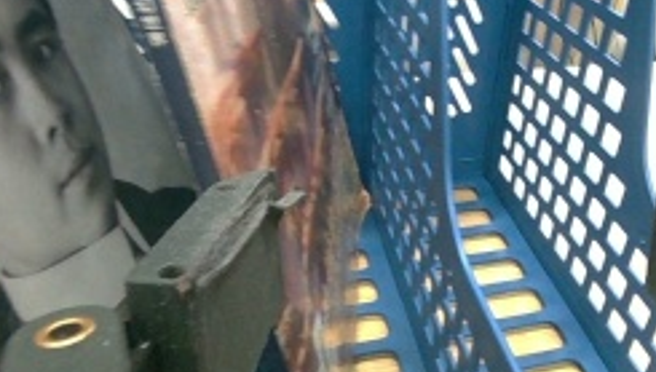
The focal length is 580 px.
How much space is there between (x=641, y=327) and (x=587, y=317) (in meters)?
0.040

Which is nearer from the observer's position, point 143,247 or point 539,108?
point 143,247

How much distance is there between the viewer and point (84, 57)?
9.71 inches

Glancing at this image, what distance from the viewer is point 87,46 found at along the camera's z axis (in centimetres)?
25.1

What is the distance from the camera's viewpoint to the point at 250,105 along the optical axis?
153mm

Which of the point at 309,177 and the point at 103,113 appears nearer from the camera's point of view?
the point at 309,177

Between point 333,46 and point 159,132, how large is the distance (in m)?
0.099

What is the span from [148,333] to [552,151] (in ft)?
0.842

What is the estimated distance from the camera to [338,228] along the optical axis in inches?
10.40

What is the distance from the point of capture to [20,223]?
19.4 cm

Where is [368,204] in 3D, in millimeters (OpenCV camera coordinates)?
(25, 11, 347)

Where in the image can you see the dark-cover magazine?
(293,105)

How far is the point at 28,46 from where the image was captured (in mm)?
214

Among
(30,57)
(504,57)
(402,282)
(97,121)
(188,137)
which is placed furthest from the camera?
(504,57)

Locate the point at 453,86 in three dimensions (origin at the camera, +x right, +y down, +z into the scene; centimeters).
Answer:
(7.6, -6.0, 34.2)

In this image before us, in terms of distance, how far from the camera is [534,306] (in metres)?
0.291

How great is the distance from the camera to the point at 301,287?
0.184 meters

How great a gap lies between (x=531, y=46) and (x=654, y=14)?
0.099 m
